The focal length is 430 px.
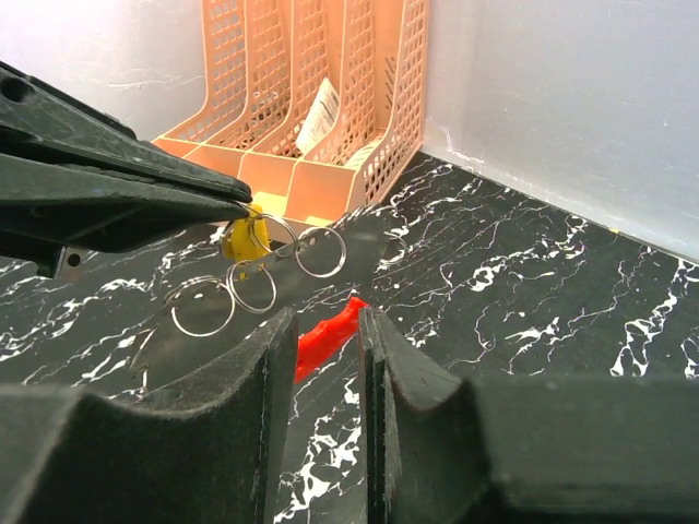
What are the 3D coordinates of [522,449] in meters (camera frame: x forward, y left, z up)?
(0.031, -0.013, -0.013)

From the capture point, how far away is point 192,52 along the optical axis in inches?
28.47

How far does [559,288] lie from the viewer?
1.530ft

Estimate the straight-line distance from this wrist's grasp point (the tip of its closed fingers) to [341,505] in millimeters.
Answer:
238

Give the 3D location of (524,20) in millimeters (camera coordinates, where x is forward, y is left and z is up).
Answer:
(527, -216, 305)

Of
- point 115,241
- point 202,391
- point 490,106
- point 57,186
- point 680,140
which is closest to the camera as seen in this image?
point 202,391

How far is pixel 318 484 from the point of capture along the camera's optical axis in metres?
0.335

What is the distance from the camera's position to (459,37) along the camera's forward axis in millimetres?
603

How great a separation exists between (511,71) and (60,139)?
0.572 m

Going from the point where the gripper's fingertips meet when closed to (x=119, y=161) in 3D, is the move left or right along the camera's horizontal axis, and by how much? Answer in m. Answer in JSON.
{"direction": "left", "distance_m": 0.072}

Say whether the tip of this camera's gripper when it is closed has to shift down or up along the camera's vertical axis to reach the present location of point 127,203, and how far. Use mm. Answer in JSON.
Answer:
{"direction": "up", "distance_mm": 40}

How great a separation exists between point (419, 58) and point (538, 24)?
165 millimetres

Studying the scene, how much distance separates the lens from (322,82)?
0.697 m

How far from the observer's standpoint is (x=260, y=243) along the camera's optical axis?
0.181 m

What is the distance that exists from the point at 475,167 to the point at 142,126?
0.560 meters

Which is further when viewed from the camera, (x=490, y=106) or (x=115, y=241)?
(x=490, y=106)

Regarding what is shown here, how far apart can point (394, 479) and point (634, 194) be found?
22.92 inches

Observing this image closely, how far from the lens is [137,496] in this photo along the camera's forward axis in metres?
0.041

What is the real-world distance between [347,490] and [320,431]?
0.054 metres

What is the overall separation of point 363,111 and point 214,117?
24.5 centimetres

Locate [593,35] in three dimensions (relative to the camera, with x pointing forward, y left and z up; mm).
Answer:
(479, -275, 260)

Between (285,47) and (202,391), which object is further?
(285,47)

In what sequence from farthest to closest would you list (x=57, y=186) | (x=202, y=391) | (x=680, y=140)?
(x=680, y=140)
(x=57, y=186)
(x=202, y=391)

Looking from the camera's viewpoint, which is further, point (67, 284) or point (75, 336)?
point (67, 284)

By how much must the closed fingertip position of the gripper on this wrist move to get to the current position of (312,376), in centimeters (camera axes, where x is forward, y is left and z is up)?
(26.1, 2.8, -8.8)

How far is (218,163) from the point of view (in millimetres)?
592

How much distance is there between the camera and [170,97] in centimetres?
73.3
